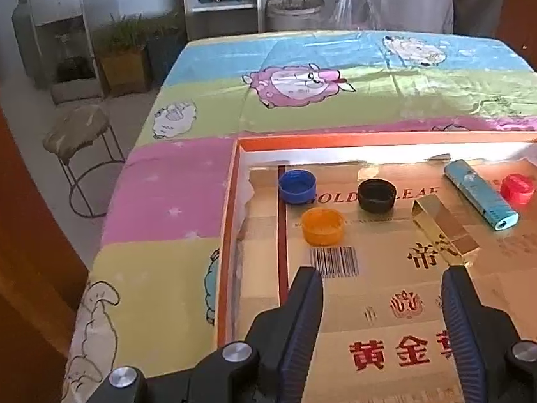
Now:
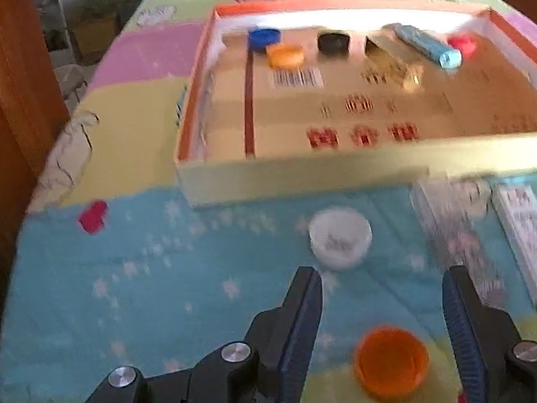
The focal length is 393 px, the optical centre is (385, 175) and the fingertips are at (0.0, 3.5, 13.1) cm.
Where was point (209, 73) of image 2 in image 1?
[237, 244]
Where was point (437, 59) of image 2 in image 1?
[490, 220]
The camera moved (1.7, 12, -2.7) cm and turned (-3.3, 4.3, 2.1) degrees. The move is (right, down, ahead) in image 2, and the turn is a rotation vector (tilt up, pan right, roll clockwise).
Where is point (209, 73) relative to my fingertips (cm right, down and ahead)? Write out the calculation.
Match in image 1: (237, 244)
Lens distortion: too large to triangulate
Depth ~ 28.0 cm
Right of the camera ~ -13.8 cm
Down from the camera ~ -8.0 cm
From the fingertips = (right, down, depth) - fingertips = (-13.8, -8.0, 28.0) - (0.0, 3.5, 13.1) = (-13.8, -11.5, 14.9) cm
Between the fingers? no
